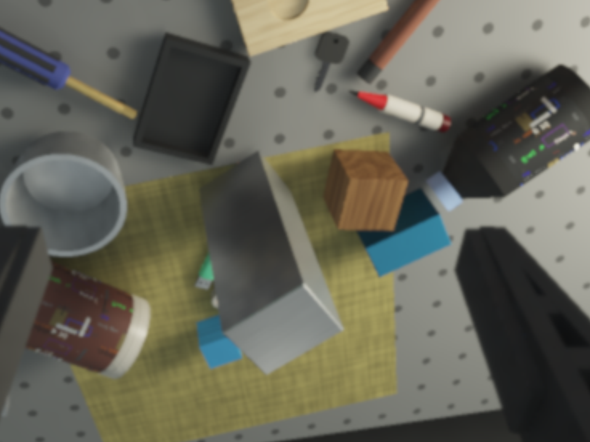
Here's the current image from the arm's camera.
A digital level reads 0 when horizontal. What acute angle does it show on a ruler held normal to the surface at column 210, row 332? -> 0 degrees
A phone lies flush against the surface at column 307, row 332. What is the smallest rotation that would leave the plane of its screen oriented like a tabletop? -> 0 degrees
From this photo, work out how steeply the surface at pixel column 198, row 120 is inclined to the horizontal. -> 0 degrees
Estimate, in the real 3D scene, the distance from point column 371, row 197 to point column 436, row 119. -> 81 millimeters
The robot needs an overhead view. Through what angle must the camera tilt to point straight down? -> 38 degrees
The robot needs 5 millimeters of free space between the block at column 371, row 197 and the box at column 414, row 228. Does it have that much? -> yes
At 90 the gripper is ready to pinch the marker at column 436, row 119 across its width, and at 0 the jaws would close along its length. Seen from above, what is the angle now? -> 23 degrees
